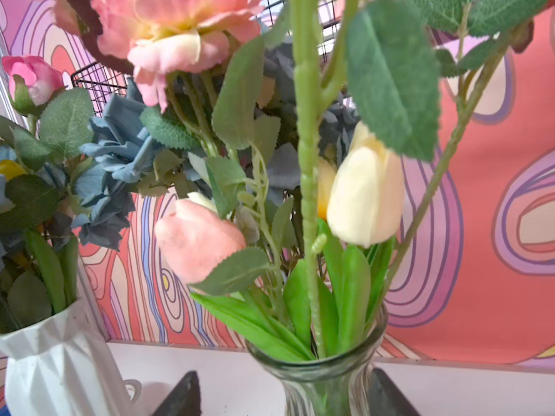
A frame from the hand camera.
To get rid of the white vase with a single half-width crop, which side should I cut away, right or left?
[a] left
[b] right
[a] left

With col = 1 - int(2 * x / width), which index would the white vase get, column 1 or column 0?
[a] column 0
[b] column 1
[b] column 1

